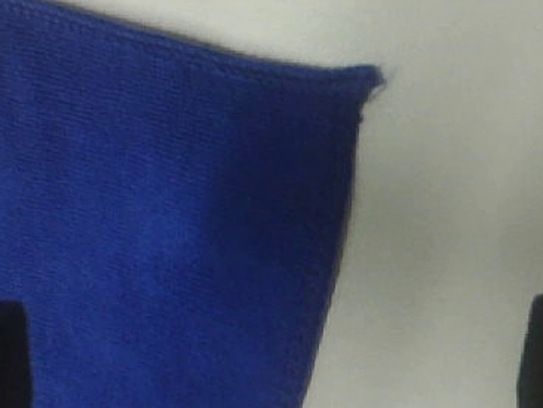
- How far is pixel 310,318 from me, looking through this camera?
- 16.7 centimeters
- Distance of pixel 146,325 from the lens?
- 18.1 centimeters
- Pixel 284,104 is how far from pixel 310,318?
- 4.8 centimeters
- How far into the scene is pixel 316,395, counting from the camera?
- 17.3 centimeters
